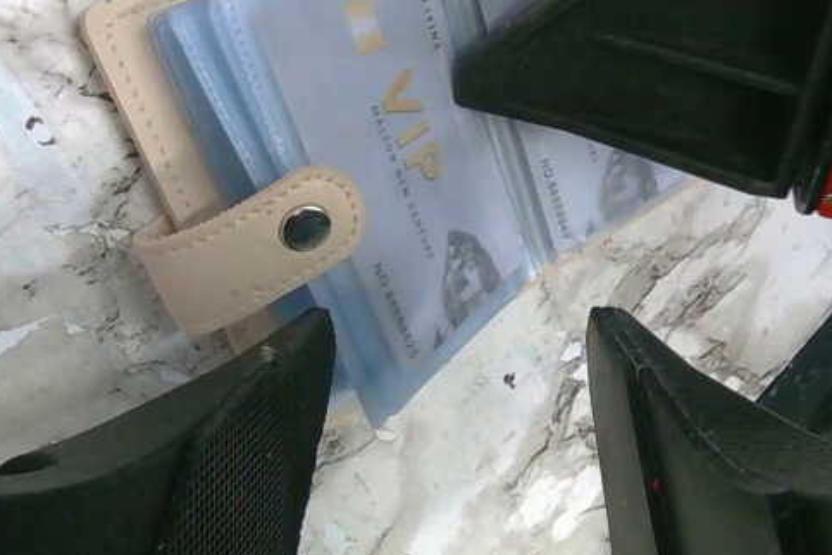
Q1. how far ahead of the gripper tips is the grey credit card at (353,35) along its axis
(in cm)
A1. 6 cm.

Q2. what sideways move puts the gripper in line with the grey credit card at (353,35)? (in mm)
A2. 24 mm to the left.

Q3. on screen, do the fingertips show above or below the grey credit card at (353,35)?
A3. Below.

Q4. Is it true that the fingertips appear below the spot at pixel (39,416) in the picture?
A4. No.

